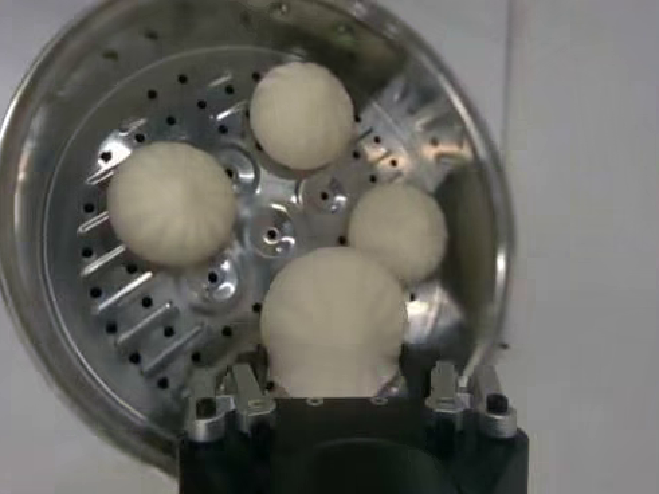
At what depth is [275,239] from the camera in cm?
30.9

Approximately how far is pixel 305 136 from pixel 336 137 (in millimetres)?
22

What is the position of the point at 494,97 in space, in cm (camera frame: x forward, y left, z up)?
(62.3, -22.9, 20.8)

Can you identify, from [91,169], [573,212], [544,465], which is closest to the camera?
[91,169]

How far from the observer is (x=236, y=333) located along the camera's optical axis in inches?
11.35

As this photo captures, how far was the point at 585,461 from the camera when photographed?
0.398m

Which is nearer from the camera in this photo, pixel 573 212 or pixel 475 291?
pixel 475 291

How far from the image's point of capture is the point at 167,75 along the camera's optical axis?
30.6 centimetres

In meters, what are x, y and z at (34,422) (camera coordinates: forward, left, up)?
(0.361, 0.250, -0.148)

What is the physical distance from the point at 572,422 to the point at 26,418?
0.491 metres

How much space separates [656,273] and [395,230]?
29.4 cm

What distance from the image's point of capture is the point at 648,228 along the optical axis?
436 millimetres

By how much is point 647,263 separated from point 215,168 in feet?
1.360

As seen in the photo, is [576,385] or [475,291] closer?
[475,291]

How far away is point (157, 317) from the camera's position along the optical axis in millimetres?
274

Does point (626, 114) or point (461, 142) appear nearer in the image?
point (461, 142)

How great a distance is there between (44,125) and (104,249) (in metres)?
0.080

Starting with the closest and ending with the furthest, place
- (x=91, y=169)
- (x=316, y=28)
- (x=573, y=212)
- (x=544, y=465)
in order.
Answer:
(x=91, y=169) < (x=316, y=28) < (x=544, y=465) < (x=573, y=212)

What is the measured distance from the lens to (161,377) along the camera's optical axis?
10.55 inches

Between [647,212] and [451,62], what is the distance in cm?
31.1

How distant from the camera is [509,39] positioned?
2.151 ft

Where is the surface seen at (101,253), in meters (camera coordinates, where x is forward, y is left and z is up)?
(0.270, 0.142, -0.004)

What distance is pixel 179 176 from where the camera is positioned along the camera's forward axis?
0.819ft
